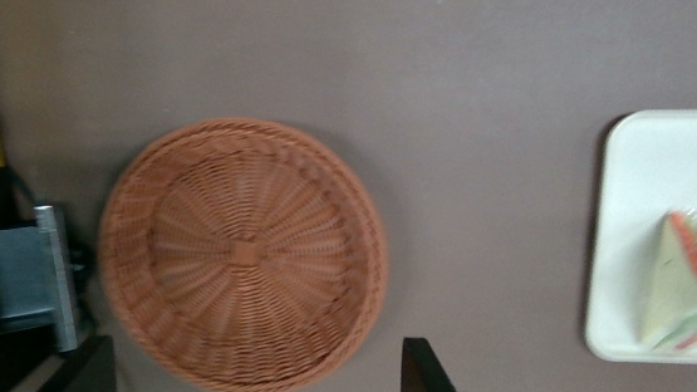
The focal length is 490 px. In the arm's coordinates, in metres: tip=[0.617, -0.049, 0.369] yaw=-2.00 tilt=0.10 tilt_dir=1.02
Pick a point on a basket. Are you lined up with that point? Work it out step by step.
Basket: at (243, 251)
Going straight down, the gripper lands at: (317, 185)
Error right in the picture ≈ -0.080 m
Error up in the picture ≈ -0.072 m
Picture right, in the arm's axes = (cos(yaw), sin(yaw)) = (cos(-2.00), sin(-2.00)) = (-0.416, -0.909)
Picture up, in the arm's axes = (-sin(yaw), cos(yaw)) = (0.909, -0.416)
Move = error right · picture right + error up · picture up = -0.080 · (-0.416, -0.909) + (-0.072) · (0.909, -0.416) = (-0.032, 0.103) m
New position = tip + move = (0.617, -0.049) + (-0.032, 0.103) = (0.585, 0.054) m
Length of the move = √((-0.032)² + 0.103²) = 0.108 m
Lined up (within 0.02 m)? 0.108 ≥ 0.02, so no
